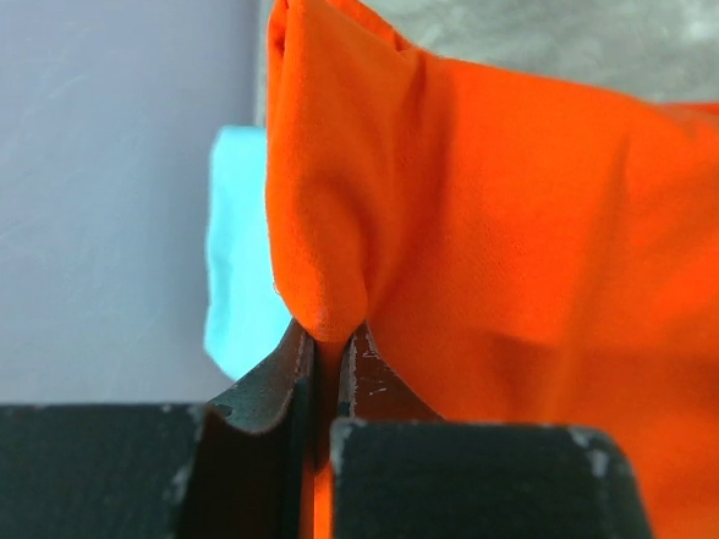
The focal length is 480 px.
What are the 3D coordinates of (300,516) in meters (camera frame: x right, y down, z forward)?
(-0.008, 0.034, 0.065)

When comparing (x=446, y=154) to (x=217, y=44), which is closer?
(x=446, y=154)

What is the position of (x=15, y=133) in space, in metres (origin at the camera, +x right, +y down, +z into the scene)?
(-0.219, -0.086, 0.299)

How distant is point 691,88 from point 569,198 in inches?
2.98

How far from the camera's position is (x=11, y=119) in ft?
0.974

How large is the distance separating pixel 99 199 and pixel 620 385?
34.0 centimetres

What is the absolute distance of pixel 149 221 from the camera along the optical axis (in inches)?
14.46

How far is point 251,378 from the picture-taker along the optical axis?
9.3 centimetres

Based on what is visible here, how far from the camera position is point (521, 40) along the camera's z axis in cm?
22.6

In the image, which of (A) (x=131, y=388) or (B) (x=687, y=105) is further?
(A) (x=131, y=388)

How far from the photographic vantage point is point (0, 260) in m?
0.303

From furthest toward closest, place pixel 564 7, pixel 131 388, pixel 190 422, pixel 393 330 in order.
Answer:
pixel 131 388 > pixel 564 7 > pixel 393 330 > pixel 190 422

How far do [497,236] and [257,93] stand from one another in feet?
1.021

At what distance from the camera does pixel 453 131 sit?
0.535ft

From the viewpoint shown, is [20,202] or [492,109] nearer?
[492,109]

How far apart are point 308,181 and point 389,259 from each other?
40mm

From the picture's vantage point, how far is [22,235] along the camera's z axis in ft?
1.015

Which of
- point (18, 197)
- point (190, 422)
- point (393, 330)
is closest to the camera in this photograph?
point (190, 422)

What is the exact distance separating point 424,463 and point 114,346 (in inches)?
15.13

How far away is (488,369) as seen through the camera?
0.155 m

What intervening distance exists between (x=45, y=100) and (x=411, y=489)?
14.53 inches

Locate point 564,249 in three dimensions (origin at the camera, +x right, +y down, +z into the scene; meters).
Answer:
(0.068, -0.006, 0.159)

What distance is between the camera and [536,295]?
0.517 ft
